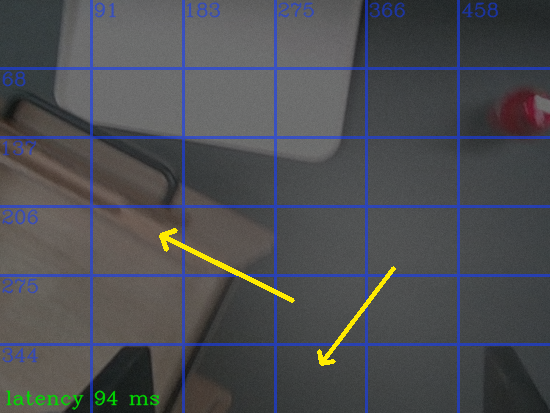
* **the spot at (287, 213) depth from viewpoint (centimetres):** 71.5
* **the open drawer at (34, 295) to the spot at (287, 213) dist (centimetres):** 29.1
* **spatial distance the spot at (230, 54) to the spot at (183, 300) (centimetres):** 32.7
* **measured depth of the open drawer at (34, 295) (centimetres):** 56.9
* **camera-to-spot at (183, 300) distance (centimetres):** 53.2
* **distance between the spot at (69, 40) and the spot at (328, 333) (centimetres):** 50.3
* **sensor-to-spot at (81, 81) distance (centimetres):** 75.6
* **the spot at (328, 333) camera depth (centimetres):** 72.0
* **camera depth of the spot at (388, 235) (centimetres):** 68.9
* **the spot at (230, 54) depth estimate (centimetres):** 70.7
